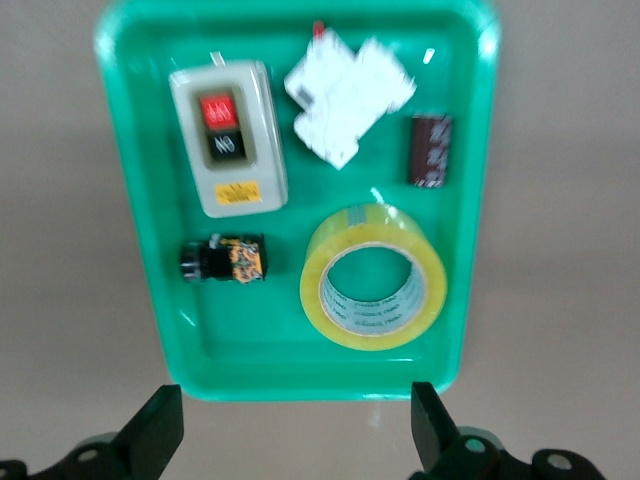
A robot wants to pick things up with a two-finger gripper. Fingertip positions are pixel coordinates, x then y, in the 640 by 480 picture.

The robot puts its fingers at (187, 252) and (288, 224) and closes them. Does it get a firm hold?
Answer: No

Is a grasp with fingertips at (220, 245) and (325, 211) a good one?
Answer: No

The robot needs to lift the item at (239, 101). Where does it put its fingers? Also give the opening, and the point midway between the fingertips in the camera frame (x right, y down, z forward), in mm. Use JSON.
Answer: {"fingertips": [[189, 174], [302, 152]], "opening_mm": 87, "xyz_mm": [-57, -59, 285]}

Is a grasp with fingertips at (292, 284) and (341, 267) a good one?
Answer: Yes

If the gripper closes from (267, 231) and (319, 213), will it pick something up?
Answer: No

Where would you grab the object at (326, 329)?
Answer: [[398, 267], [449, 257]]

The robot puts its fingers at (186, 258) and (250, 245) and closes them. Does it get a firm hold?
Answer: No

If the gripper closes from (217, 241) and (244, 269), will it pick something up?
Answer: No

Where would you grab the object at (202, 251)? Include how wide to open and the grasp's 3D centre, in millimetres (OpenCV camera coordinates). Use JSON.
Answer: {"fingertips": [[225, 220], [229, 283]], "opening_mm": 58, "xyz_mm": [-81, 7, 327]}

